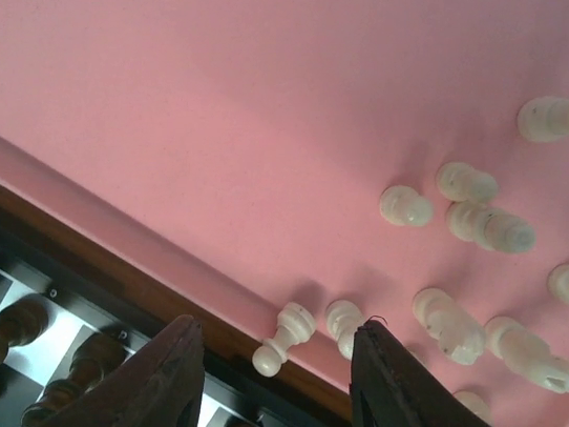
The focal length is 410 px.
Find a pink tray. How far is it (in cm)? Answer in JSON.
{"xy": [209, 105], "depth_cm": 16.5}
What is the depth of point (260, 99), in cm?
16.4
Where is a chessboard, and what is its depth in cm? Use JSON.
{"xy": [35, 364], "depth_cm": 16.2}
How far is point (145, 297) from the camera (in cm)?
17.4
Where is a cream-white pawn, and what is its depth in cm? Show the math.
Location: (295, 329)
Edges: (256, 369), (307, 311)
Span in pixels = sqrt((307 - 256)**2 + (369 - 311)**2) = 77 px
Actual span ~ 2.9 cm
Distance = focal length * actual span / span in pixels = 410 * 2.9 / 77 = 15.4 cm
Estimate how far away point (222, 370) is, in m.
0.164
